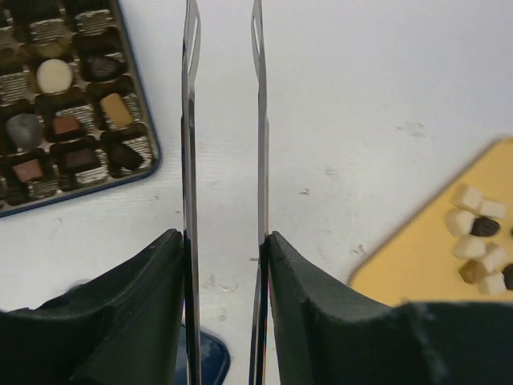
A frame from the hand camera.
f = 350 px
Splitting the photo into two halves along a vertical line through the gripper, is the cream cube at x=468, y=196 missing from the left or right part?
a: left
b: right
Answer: a
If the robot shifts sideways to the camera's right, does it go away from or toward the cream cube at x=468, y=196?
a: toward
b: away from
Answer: a
